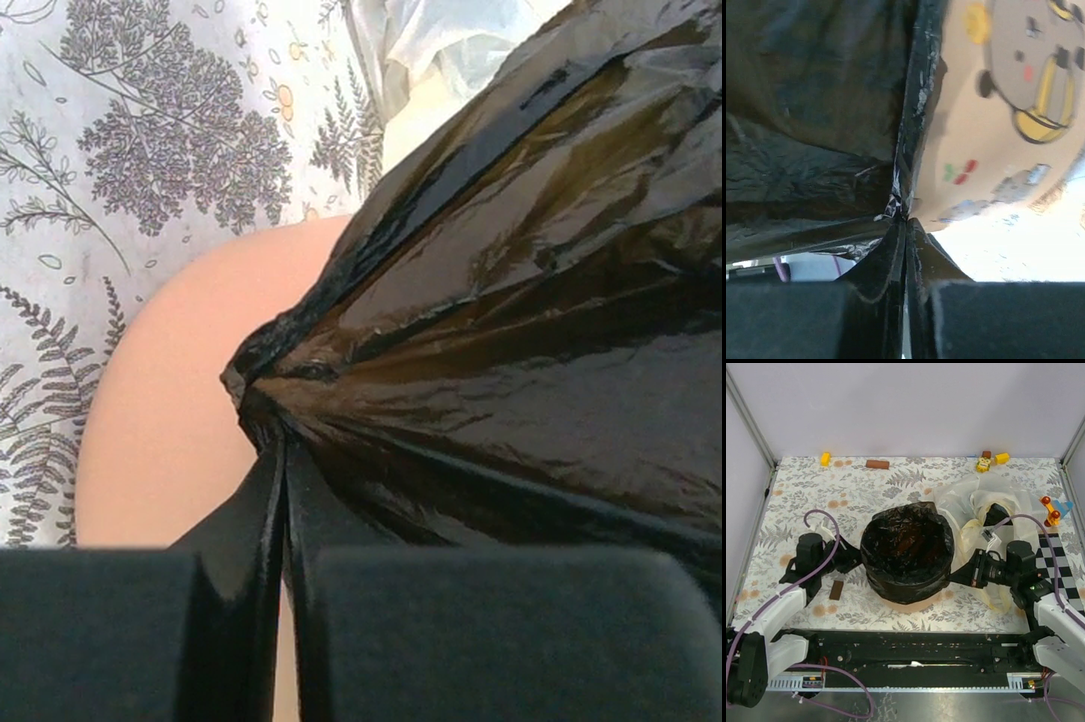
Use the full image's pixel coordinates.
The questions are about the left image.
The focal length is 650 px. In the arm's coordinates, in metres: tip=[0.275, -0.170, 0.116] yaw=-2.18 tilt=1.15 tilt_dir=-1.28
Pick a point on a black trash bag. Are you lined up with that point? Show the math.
Black trash bag: at (617, 301)
Spot straight below the gripper: (287, 449)
Gap right in the image ~ 0.005 m
Gap up in the image ~ 0.033 m
Image right, in the arm's axes = (cos(yaw), sin(yaw)) = (cos(-2.18), sin(-2.18)) = (-0.572, -0.820)
Image up, in the arm's axes = (-sin(yaw), cos(yaw)) = (0.820, -0.572)
Move = gap right * image right + gap up * image up = 0.005 * (-0.572, -0.820) + 0.033 * (0.820, -0.572) = (0.024, -0.023) m
New position = tip + move = (0.275, -0.170) + (0.024, -0.023) = (0.299, -0.193) m
Distance to move = sqrt(0.024**2 + (-0.023)**2) = 0.033 m
Lined up (within 0.02 m)? 0.033 >= 0.02, so no
